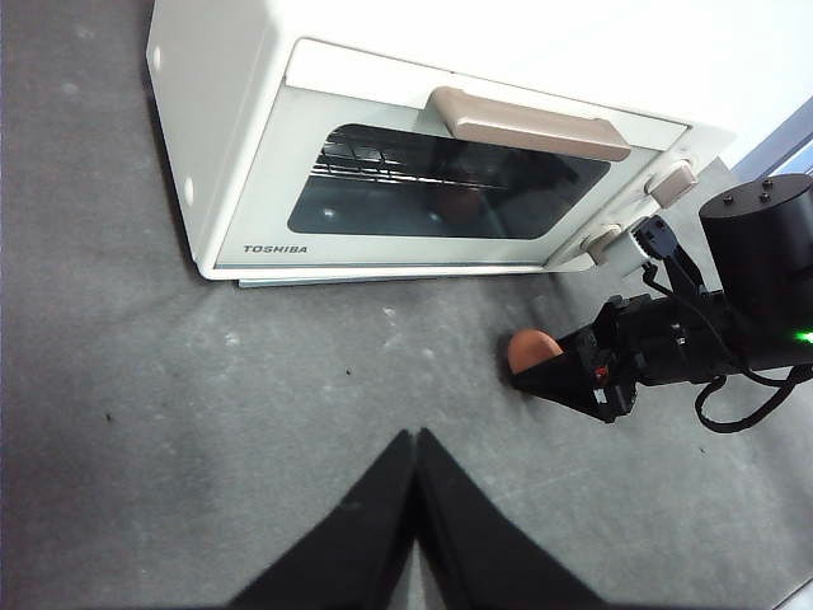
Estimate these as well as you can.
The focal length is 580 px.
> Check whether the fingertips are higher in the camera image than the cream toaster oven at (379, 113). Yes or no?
No.
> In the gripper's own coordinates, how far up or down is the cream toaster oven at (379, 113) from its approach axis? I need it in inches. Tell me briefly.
It's 2.4 in up in the gripper's frame.
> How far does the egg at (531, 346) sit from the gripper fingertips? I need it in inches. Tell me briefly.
Estimated at 13.7 in.
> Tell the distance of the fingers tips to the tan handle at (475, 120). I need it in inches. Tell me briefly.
7.7 in.
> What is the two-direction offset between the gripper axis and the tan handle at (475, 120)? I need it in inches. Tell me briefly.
You'd move 1.1 in right and 2.3 in up.
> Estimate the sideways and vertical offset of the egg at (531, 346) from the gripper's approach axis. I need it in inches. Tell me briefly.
The gripper should go 3.6 in right and 4.7 in down.
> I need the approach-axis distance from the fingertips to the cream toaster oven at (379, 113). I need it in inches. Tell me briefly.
I'd say 7.7 in.
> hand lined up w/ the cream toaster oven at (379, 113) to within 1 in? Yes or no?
No.
